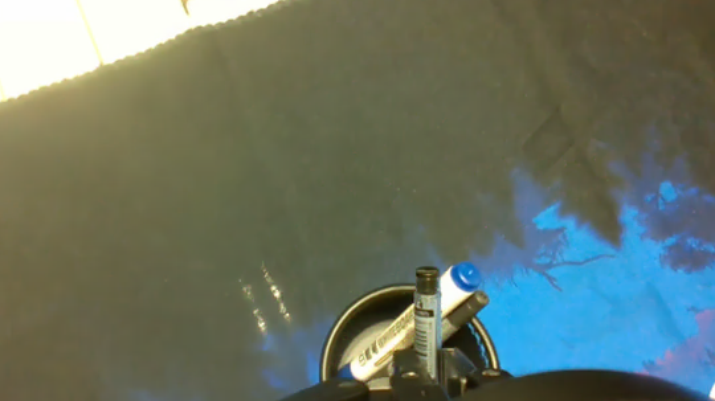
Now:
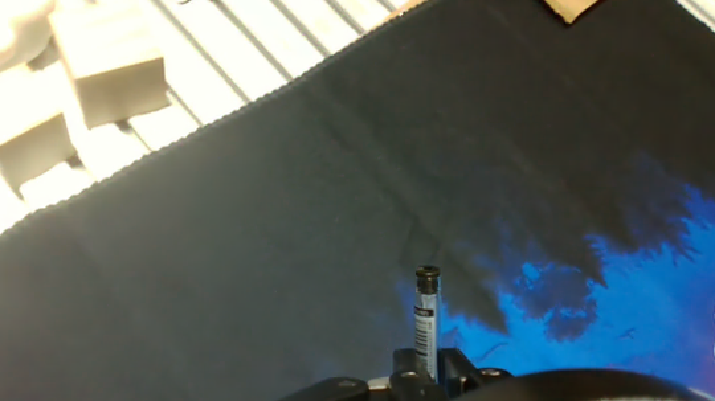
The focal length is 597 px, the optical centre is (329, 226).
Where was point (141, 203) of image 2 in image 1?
[287, 38]
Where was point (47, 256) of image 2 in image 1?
[198, 70]
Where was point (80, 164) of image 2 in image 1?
out of view
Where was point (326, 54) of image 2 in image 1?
out of view
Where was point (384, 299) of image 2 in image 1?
[496, 182]
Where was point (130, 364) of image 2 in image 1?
[248, 181]
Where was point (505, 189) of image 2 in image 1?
[670, 98]
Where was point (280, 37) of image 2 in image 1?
out of view
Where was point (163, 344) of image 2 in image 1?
[279, 172]
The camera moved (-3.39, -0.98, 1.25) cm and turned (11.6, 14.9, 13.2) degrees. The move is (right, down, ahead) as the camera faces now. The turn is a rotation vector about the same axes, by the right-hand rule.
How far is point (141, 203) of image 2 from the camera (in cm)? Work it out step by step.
Match in image 1: (287, 38)
Lens distortion: small
With the camera's turn undone = (287, 38) rotated by (-11.6, -14.9, -13.2) degrees = (100, 190)
Disparity in x = 100 - 141 = -41 px
Pixels from centre = 100 - 329 = -229 px
Depth = (focal length * move right - pixels from centre * move ahead) / disparity = (597 * (-3.39) - (-229) * 1.25) / (-41) = (-2023.83 - (-286.25)) / (-41) = -1737.58 / (-41) = 42.4 cm
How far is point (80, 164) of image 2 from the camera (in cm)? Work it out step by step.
Match in image 1: out of view, so can't triangulate
Estimated depth ~ 43.1 cm
